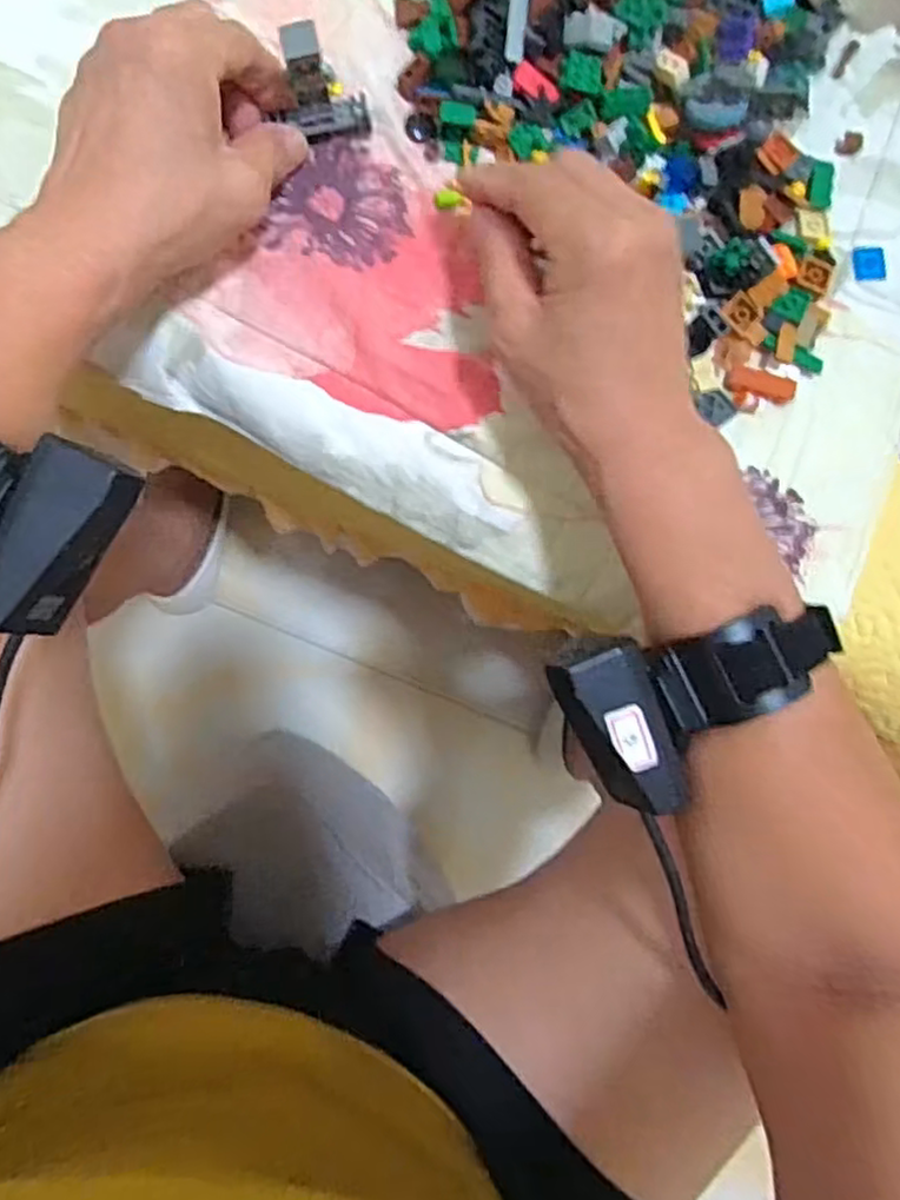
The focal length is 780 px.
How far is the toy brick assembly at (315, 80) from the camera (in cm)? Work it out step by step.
Opposite edges: (312, 21), (312, 145)
Real size ≈ 5.3 cm
Size in the image = 145 − 21 = 124 px
Depth = focal length × real size ÷ size in the image = 780 × 5.3 ÷ 124 = 33.3 cm
